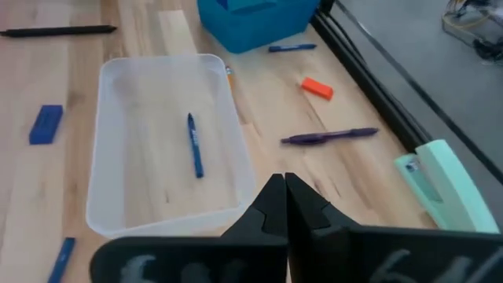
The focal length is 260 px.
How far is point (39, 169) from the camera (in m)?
0.257
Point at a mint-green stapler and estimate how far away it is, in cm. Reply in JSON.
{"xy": [434, 172], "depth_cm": 28.1}
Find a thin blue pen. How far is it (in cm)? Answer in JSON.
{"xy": [192, 134], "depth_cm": 30.0}
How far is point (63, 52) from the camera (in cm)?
35.2
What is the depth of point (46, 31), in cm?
36.1
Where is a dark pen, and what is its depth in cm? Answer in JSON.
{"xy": [310, 138], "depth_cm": 32.0}
